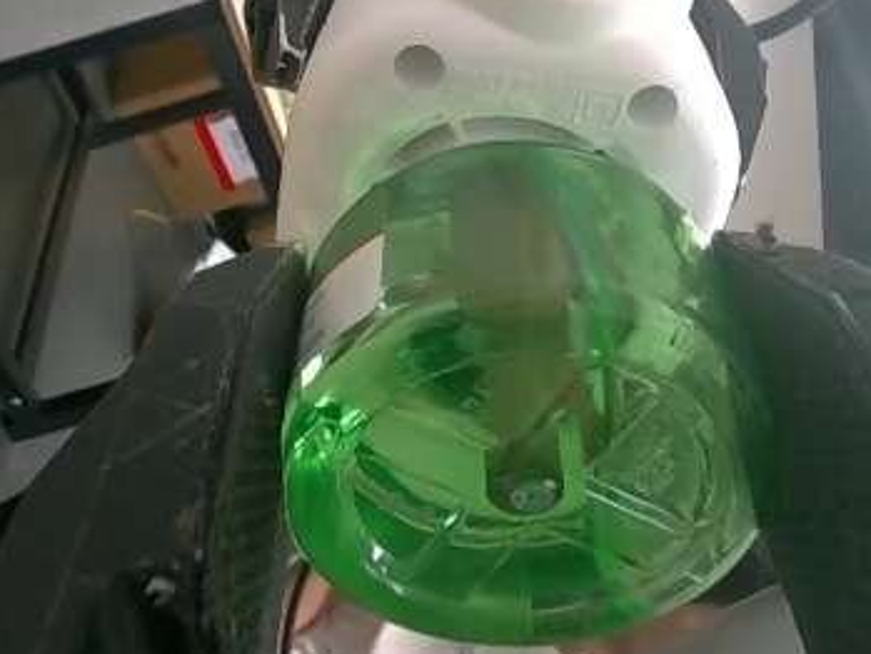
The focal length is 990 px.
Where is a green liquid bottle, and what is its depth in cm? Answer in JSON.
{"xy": [525, 425], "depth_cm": 8.2}
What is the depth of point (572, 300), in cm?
7.6
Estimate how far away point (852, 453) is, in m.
0.069
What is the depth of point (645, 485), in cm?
8.4
